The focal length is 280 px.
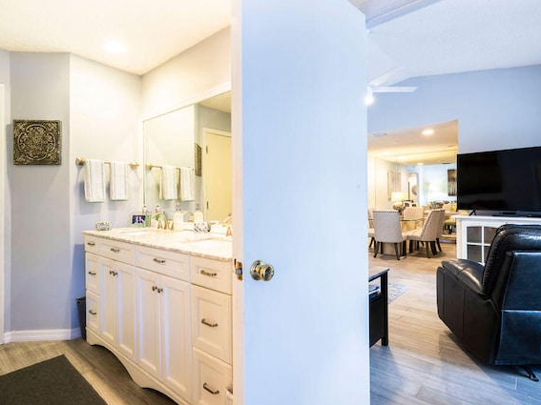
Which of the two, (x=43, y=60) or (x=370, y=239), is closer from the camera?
(x=43, y=60)

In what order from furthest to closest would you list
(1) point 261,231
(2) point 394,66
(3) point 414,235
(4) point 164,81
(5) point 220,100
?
(3) point 414,235, (2) point 394,66, (4) point 164,81, (5) point 220,100, (1) point 261,231

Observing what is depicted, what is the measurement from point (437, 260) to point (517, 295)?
12.4 ft

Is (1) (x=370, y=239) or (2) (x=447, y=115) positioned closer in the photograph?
(2) (x=447, y=115)

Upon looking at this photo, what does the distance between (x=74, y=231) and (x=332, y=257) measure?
2.46 metres

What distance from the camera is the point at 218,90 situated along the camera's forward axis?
222 cm

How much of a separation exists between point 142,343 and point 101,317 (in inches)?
25.7

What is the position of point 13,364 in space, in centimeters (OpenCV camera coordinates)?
(-189, 120, 215)

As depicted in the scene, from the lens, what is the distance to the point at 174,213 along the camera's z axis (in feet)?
8.86

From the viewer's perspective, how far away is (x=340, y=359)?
3.83ft

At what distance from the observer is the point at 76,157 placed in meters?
2.61

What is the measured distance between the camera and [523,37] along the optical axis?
277 cm

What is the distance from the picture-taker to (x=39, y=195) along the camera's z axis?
255cm

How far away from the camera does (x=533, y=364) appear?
5.90 ft

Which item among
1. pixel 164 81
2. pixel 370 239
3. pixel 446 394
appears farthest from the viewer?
pixel 370 239

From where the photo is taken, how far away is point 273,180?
94cm

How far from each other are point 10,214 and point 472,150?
520 cm

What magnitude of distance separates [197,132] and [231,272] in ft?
5.23

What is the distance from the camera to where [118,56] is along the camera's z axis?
8.65 feet

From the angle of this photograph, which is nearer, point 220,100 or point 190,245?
point 190,245

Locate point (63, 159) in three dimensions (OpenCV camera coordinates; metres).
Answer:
(-1.83, -0.38, 2.57)

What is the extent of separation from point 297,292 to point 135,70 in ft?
9.57

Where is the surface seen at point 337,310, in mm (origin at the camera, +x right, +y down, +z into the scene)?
(277, 446, 1162)
